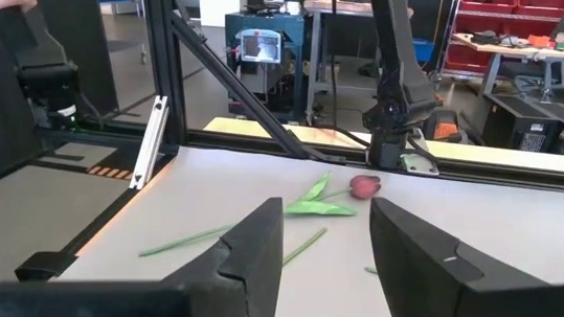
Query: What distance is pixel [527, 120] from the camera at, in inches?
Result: It's about 70.0 in away.
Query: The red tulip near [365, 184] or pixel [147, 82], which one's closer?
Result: Going with the red tulip near [365, 184].
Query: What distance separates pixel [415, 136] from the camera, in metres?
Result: That's 0.598 m.
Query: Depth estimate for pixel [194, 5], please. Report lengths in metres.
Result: Maybe 4.578 m.
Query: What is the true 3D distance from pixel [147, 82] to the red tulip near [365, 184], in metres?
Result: Looks like 3.493 m.
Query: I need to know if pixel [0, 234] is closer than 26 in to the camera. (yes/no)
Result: no
